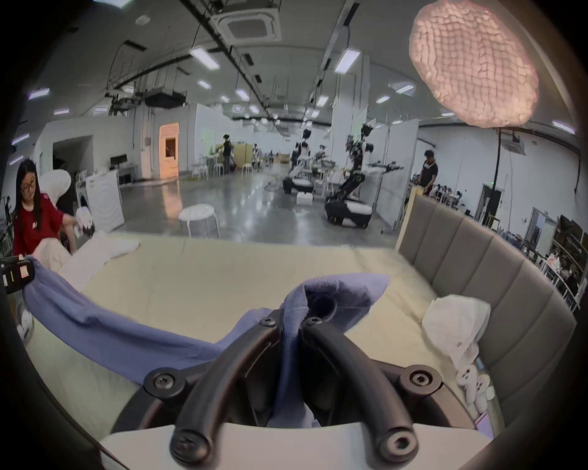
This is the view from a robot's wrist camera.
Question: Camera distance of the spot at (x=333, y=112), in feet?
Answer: 15.6

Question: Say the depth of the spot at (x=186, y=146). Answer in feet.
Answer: 17.4

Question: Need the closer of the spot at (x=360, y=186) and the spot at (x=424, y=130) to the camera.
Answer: spot at (x=360, y=186)

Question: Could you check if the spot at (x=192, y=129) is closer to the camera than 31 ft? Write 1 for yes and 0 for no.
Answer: 1

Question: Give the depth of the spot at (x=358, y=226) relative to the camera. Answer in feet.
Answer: 8.0

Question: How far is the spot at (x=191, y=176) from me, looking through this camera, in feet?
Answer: 17.7

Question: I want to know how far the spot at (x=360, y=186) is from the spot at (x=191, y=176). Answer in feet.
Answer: 18.5

